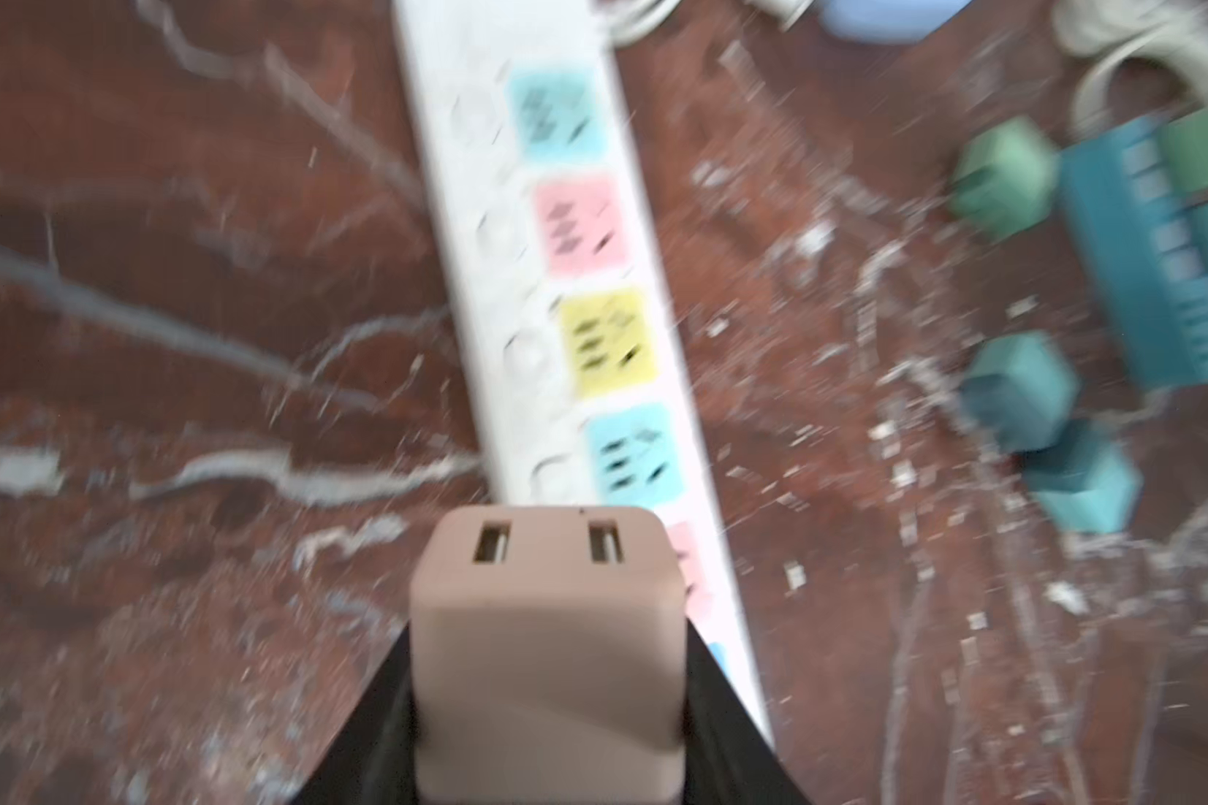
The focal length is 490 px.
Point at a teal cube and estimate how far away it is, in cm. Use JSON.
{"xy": [1021, 386], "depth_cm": 25.2}
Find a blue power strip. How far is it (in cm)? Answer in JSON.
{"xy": [1138, 225], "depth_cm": 30.4}
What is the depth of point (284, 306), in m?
0.18
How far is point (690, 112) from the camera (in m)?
0.25
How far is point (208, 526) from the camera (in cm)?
16.5
